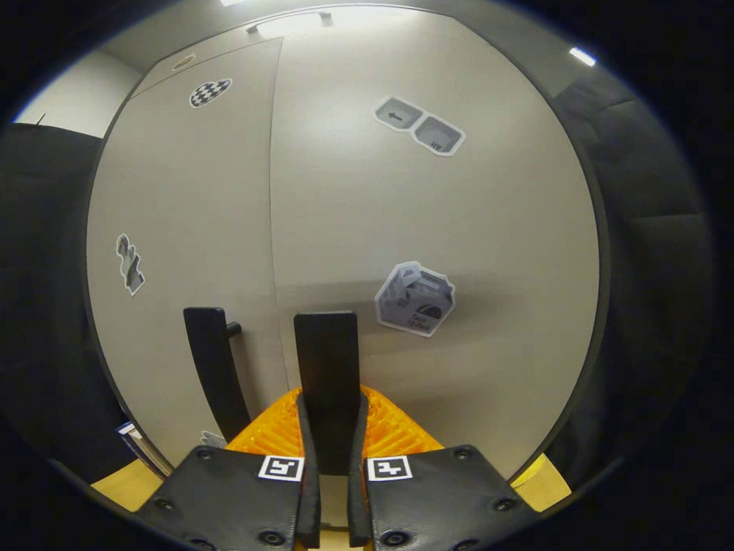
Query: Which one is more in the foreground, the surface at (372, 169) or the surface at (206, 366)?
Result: surface at (206, 366)
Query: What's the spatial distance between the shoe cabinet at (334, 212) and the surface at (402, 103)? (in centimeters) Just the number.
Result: 10
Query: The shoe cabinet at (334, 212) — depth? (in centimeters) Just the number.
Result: 13
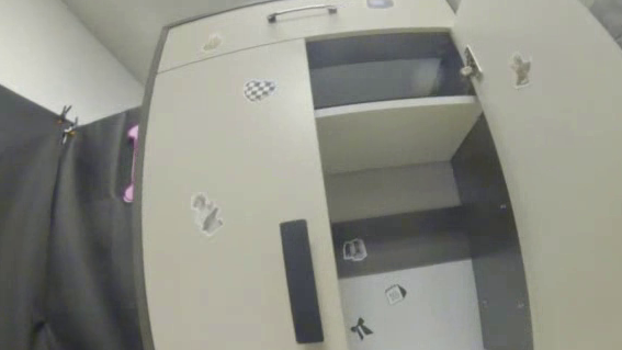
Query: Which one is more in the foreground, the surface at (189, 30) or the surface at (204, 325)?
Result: surface at (204, 325)
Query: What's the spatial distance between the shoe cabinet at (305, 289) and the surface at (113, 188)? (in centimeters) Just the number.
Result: 109
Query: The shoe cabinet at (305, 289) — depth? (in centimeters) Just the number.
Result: 35
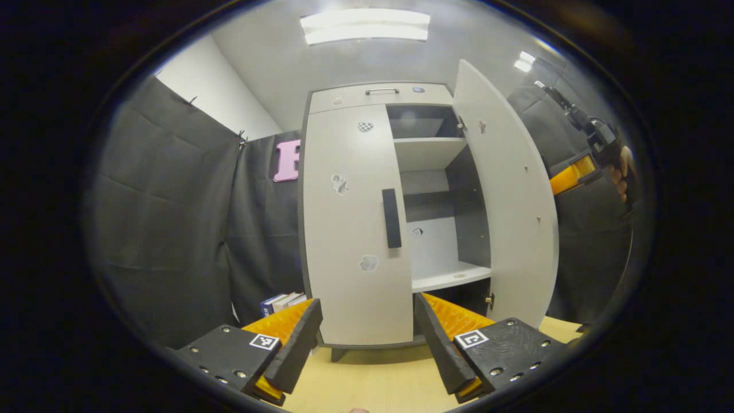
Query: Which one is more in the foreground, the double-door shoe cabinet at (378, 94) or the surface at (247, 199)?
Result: double-door shoe cabinet at (378, 94)
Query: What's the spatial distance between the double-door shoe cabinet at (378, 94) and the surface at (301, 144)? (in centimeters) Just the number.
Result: 35
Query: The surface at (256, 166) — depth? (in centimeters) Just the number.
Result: 113
